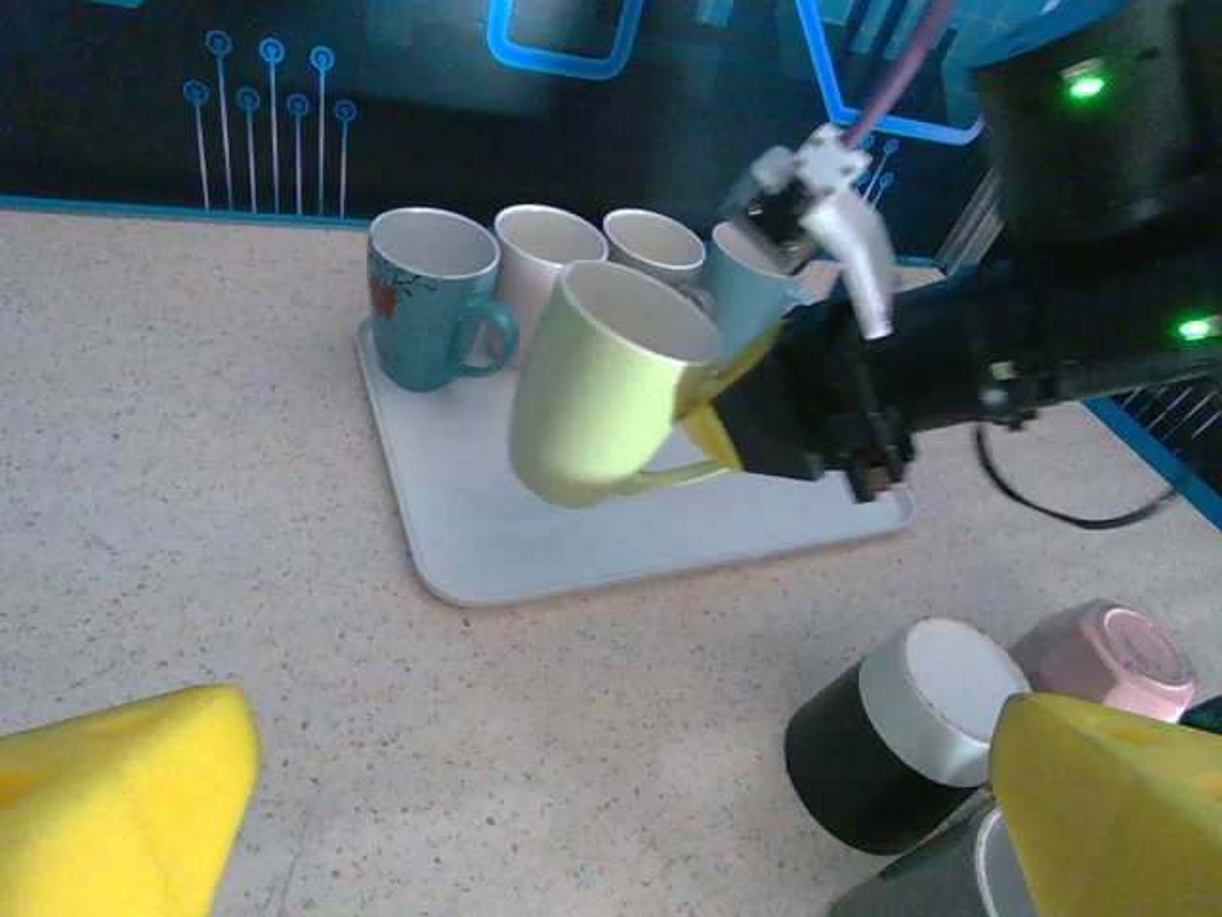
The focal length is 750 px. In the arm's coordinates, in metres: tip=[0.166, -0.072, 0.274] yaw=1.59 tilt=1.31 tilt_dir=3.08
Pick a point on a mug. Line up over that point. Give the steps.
Mug: at (592, 383)
Going straight down, the gripper lands: below the picture
Gap right in the picture ≈ 0.017 m
Gap up in the picture ≈ 0.213 m
Picture right, in the arm's axes = (cos(yaw), sin(yaw)) = (cos(1.59), sin(1.59)) = (-0.019, 1.000)
Picture up, in the arm's axes = (-sin(yaw), cos(yaw)) = (-1.000, -0.019)
Move = gap right × picture right + gap up × picture up = 0.017 × (-0.019, 1.000) + 0.213 × (-1.000, -0.019) = (-0.213, 0.013) m
Goal = tip + move = (0.166, -0.072) + (-0.213, 0.013) = (-0.047, -0.059) m
Length of the move = √((-0.213)² + 0.013²) = 0.213 m
Already lined up (within 0.02 m)? 0.213 ≥ 0.02, so no
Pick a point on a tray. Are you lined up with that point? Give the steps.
Tray: at (573, 554)
Going straight down, the gripper lands: below the picture
Gap right in the picture ≈ 0.046 m
Gap up in the picture ≈ 0.249 m
Picture right, in the arm's axes = (cos(yaw), sin(yaw)) = (cos(1.59), sin(1.59)) = (-0.019, 1.000)
Picture up, in the arm's axes = (-sin(yaw), cos(yaw)) = (-1.000, -0.019)
Move = gap right × picture right + gap up × picture up = 0.046 × (-0.019, 1.000) + 0.249 × (-1.000, -0.019) = (-0.250, 0.041) m
Goal = tip + move = (0.166, -0.072) + (-0.250, 0.041) = (-0.084, -0.031) m
Length of the move = √((-0.250)² + 0.041²) = 0.253 m
Lined up (within 0.02 m)? 0.253 ≥ 0.02, so no
